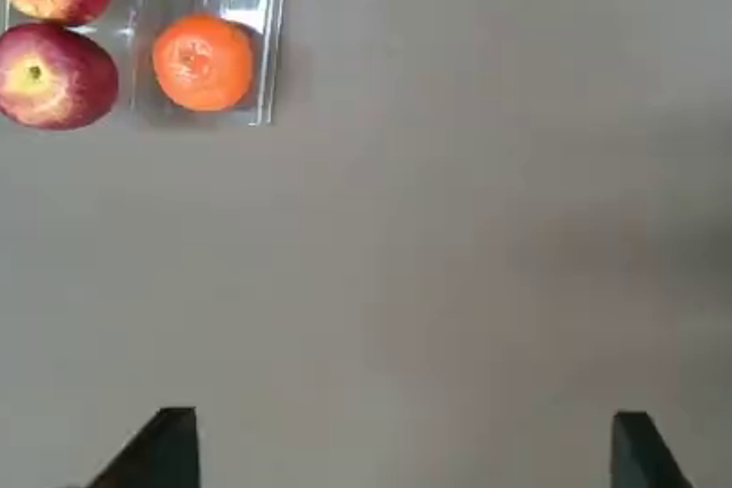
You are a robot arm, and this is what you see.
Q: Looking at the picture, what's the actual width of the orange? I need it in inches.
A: 2.9 in.
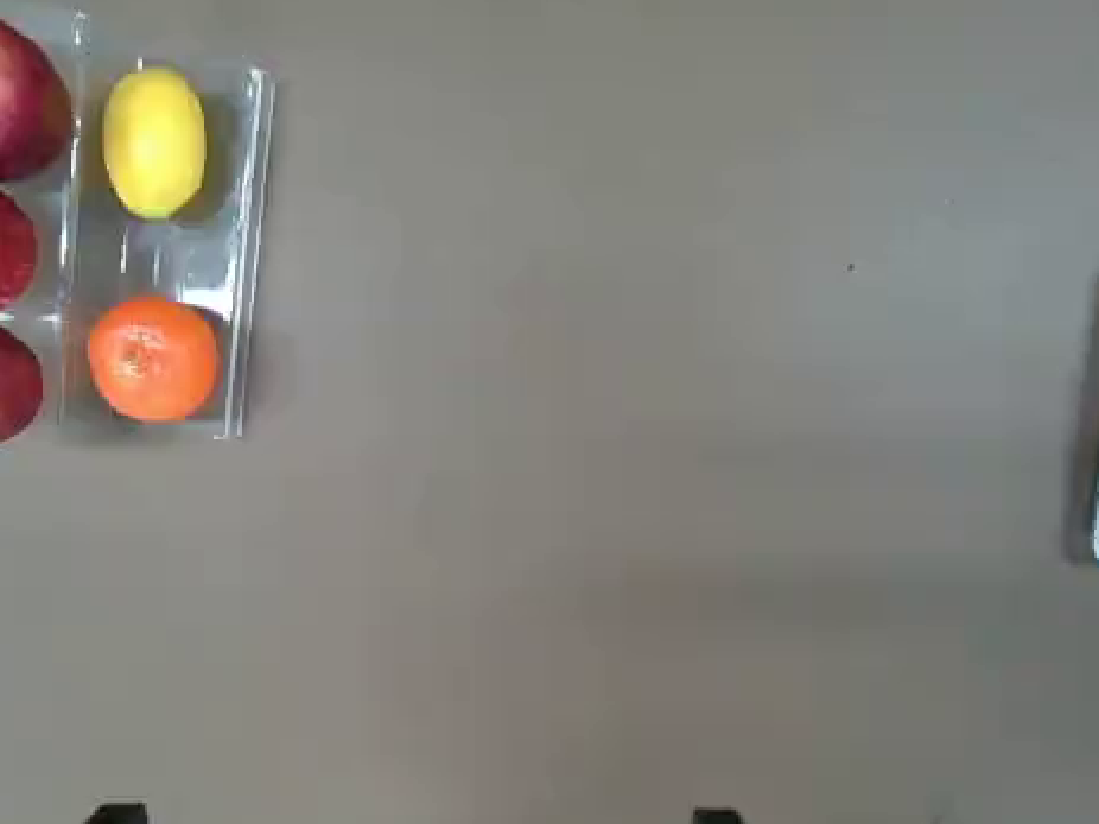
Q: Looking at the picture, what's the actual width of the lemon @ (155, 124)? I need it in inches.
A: 2.1 in.
